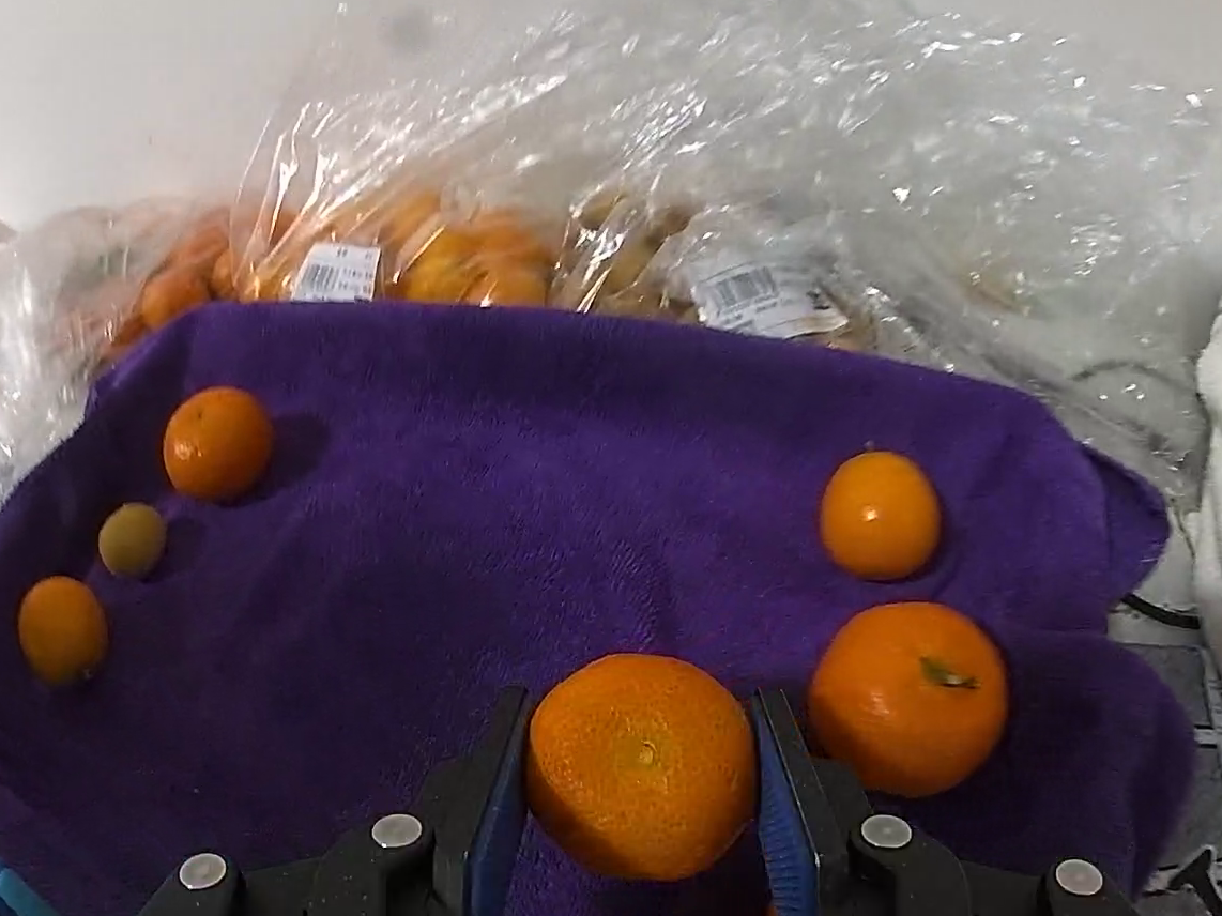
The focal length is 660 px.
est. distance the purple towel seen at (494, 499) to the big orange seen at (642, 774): 5 inches
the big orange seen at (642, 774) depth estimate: 4 inches
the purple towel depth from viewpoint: 8 inches
